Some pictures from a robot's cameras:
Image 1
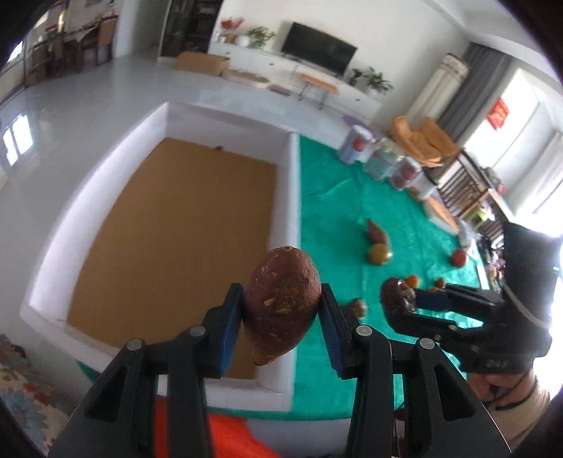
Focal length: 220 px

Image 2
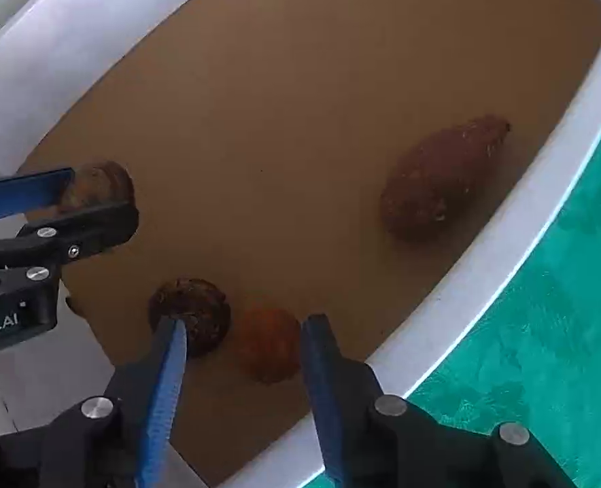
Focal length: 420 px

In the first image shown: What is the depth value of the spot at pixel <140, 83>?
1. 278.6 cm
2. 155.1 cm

2

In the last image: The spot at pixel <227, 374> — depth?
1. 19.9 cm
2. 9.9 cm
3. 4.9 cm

1

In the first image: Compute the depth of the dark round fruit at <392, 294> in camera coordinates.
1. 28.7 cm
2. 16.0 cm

2

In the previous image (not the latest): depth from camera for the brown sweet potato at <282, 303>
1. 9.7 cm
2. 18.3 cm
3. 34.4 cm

1

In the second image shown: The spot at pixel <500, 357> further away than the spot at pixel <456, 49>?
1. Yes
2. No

2

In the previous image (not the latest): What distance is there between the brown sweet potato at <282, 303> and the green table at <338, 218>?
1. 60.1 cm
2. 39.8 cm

2

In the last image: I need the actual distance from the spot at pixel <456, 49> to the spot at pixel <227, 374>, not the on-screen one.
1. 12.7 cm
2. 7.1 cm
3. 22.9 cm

3

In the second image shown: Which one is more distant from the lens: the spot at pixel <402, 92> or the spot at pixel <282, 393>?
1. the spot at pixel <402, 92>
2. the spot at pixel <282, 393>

1

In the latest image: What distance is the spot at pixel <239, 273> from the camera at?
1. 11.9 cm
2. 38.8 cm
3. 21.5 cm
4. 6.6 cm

3

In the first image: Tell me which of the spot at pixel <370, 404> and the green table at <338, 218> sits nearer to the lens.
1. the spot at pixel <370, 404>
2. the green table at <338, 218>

1

